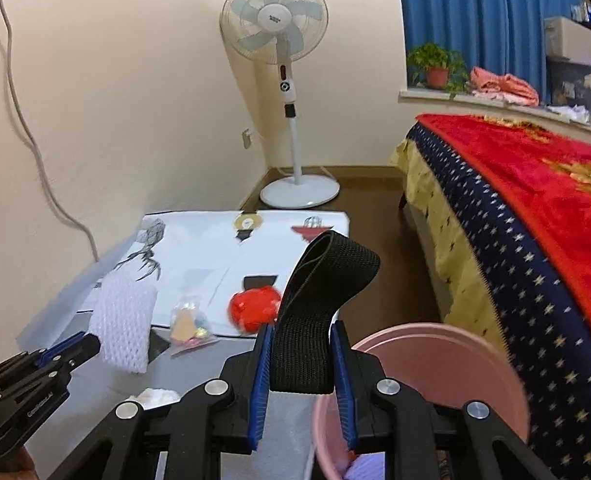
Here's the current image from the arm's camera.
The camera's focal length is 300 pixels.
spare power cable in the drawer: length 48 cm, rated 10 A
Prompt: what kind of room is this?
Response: Looks like a bedroom

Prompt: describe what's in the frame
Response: A gripper holds a black strap near a pink tub, with a second gripper holding a white cloth at left and a bed and a fan in the room.

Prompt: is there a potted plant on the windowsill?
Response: Yes, there's a potted plant on the sill.

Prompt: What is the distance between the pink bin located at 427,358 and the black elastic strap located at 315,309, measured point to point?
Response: 324 millimetres

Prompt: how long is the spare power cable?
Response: The spare power cable is 48 cm long.

